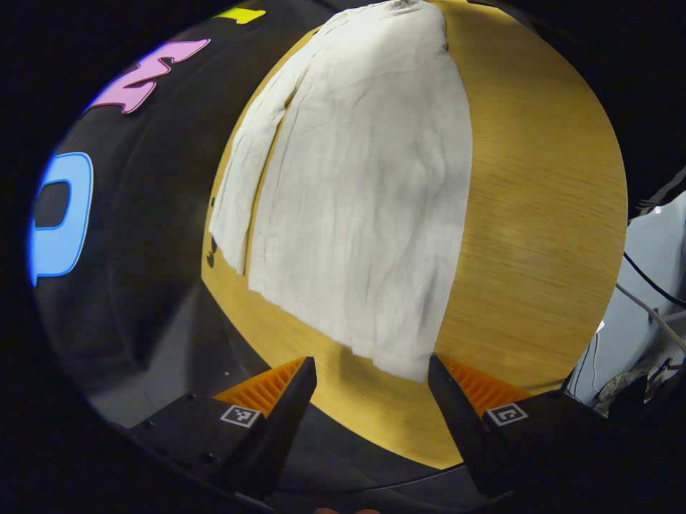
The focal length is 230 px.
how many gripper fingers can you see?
Two fingers
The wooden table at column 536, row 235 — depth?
about 0.094 m
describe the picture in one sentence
A fisheye view from a gripper with orange-ribbed fingers over a yellowish wood-grain surface with a white cloth laid on it, and colourful letters on a black background at the left.
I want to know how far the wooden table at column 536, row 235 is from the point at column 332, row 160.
about 0.197 m
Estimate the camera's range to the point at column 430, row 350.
about 0.136 m
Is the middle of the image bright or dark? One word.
Bright
